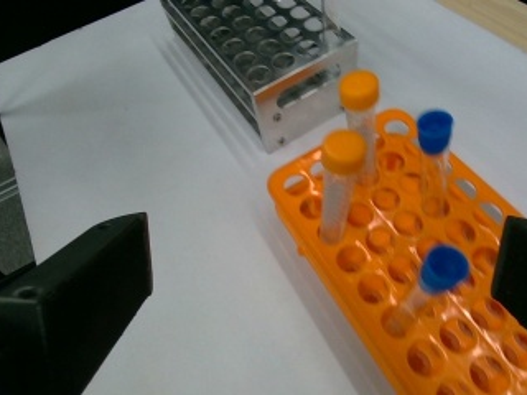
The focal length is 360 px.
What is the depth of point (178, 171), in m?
0.341
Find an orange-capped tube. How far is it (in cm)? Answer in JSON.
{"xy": [345, 144], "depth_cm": 16.6}
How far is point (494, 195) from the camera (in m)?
0.232
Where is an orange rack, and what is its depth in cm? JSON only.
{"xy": [468, 351], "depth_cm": 18.9}
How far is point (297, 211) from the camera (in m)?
0.246
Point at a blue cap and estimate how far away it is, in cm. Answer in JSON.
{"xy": [433, 124], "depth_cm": 16.8}
